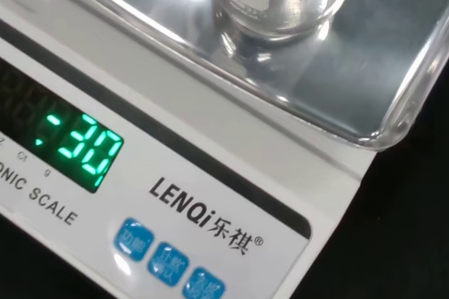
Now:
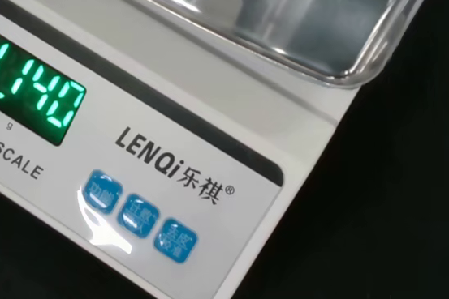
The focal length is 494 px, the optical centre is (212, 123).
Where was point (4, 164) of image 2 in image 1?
[39, 210]
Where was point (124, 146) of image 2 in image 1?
[158, 195]
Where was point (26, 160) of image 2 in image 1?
[61, 206]
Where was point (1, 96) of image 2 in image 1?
[38, 142]
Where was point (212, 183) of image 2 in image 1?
[242, 234]
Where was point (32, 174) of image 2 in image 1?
[66, 220]
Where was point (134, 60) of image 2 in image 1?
[170, 114]
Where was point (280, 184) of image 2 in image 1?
[308, 236]
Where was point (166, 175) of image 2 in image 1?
[198, 224]
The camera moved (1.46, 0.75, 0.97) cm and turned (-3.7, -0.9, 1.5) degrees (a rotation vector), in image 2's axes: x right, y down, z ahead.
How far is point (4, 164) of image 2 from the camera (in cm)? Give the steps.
Same point in image 1: (39, 210)
Lens distortion: small
Corrected for the turn = (39, 210) rotated by (3.7, 0.9, -1.5) degrees = (51, 181)
Parallax in x = 51 − 4 = 47 px
Pixels from centre = 51 − 212 = -161 px
Depth = (focal length × move right − pixels from centre × move ahead) / parallax = (494 × 1.46 − (-161) × 0.97) / 47 = (721.24 − (-156.17)) / 47 = 877.41 / 47 = 18.7 cm
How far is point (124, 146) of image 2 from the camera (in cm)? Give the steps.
Same point in image 1: (158, 195)
Lens distortion: small
Corrected for the turn = (158, 195) rotated by (3.7, 0.9, -1.5) degrees = (168, 164)
Parallax in x = 168 − 124 = 44 px
Pixels from centre = 168 − 212 = -44 px
Depth = (focal length × move right − pixels from centre × move ahead) / parallax = (494 × 1.46 − (-44) × 0.97) / 44 = (721.24 − (-42.68)) / 44 = 763.92 / 44 = 17.4 cm
